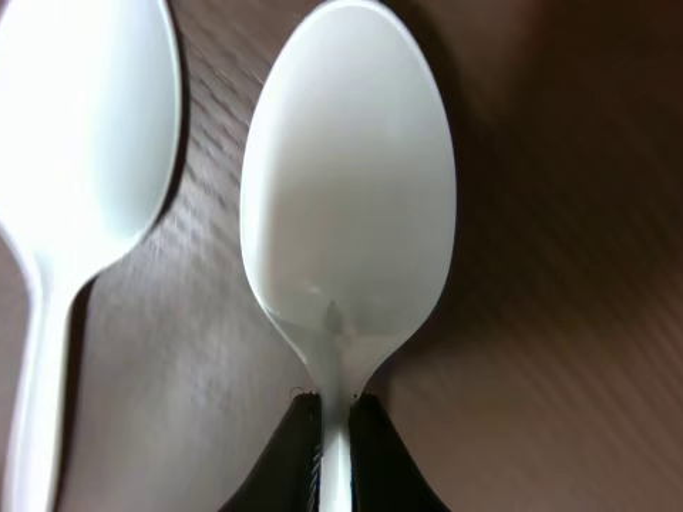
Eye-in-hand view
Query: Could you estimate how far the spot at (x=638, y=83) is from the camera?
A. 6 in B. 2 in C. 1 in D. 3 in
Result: D
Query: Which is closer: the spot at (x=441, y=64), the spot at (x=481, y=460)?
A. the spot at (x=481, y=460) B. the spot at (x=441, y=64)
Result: B
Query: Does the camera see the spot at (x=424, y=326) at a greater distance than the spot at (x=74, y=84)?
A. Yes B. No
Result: A
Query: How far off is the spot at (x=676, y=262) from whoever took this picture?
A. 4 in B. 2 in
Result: A
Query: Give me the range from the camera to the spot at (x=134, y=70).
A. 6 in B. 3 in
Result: B
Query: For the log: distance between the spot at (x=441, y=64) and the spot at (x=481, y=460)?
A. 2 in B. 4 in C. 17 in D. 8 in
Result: B
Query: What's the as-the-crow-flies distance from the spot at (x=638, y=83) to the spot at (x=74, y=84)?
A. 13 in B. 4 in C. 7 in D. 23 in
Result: B
